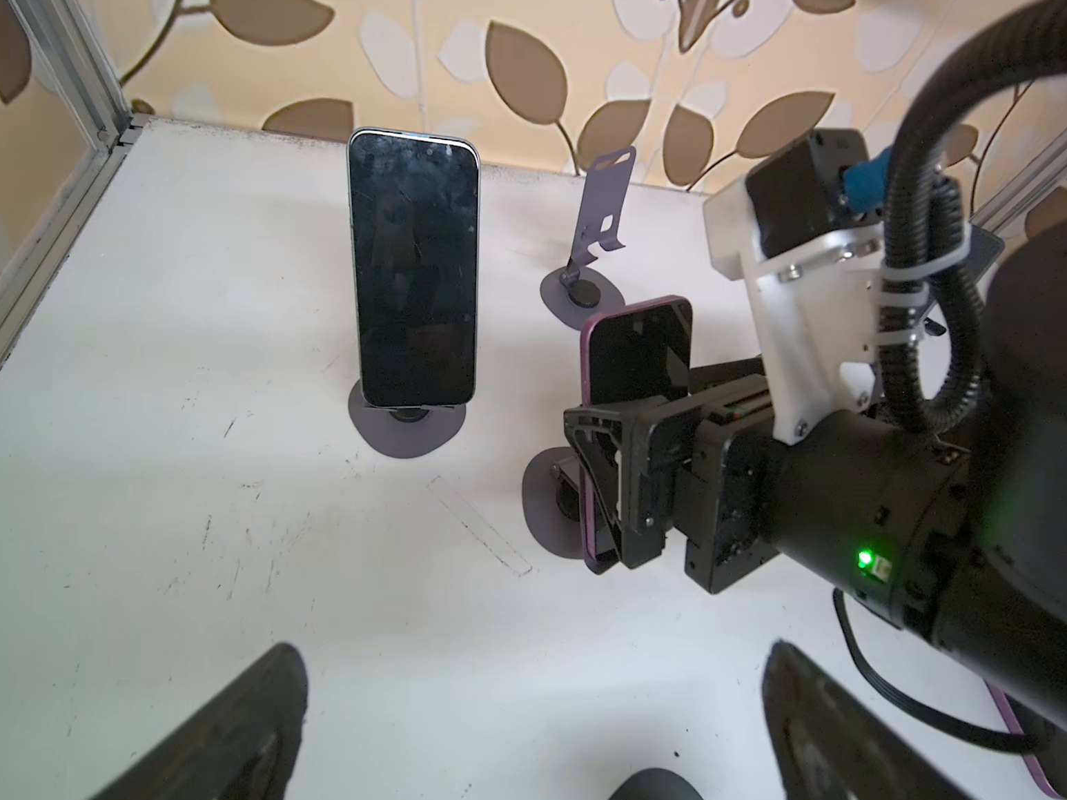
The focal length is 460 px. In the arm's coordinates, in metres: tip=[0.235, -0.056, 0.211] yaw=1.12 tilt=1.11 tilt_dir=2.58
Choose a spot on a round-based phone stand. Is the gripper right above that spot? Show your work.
Round-based phone stand: at (411, 431)
Going straight down, the gripper lands at: (452, 735)
Offset right in the image ≈ -0.048 m
Offset up in the image ≈ 0.175 m
Image right, in the arm's axes = (cos(yaw), sin(yaw)) = (cos(1.12), sin(1.12)) = (0.436, 0.900)
Image up, in the arm's axes = (-sin(yaw), cos(yaw)) = (-0.900, 0.436)
Move = offset right × image right + offset up × image up = -0.048 × (0.436, 0.900) + 0.175 × (-0.900, 0.436) = (-0.178, 0.033) m
Goal = tip + move = (0.235, -0.056) + (-0.178, 0.033) = (0.057, -0.023) m
Length of the move = √((-0.178)² + 0.033²) = 0.181 m
Lined up (within 0.02 m)? 0.181 ≥ 0.02, so no
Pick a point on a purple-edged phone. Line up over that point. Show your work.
Purple-edged phone: at (637, 339)
Going straight down, the gripper lands at: (452, 735)
Offset right in the image ≈ 0.069 m
Offset up in the image ≈ 0.154 m
Image right, in the arm's axes = (cos(yaw), sin(yaw)) = (cos(1.12), sin(1.12)) = (0.436, 0.900)
Image up, in the arm's axes = (-sin(yaw), cos(yaw)) = (-0.900, 0.436)
Move = offset right × image right + offset up × image up = 0.069 × (0.436, 0.900) + 0.154 × (-0.900, 0.436) = (-0.109, 0.129) m
Goal = tip + move = (0.235, -0.056) + (-0.109, 0.129) = (0.126, 0.073) m
Length of the move = √((-0.109)² + 0.129²) = 0.169 m
Lined up before the move (within 0.02 m)? 0.169 ≥ 0.02, so no
